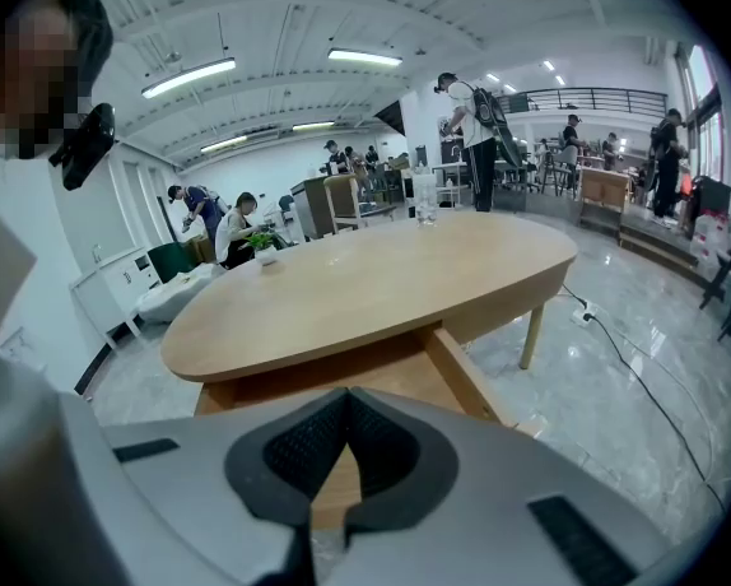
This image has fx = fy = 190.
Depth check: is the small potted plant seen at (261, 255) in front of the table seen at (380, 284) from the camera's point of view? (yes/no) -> no
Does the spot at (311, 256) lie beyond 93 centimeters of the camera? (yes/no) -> no
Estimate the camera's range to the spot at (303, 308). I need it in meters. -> about 0.271 meters
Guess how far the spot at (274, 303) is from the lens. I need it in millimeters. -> about 297 millimeters
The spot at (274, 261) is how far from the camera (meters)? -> about 0.500 meters
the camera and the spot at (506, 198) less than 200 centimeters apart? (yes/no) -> no
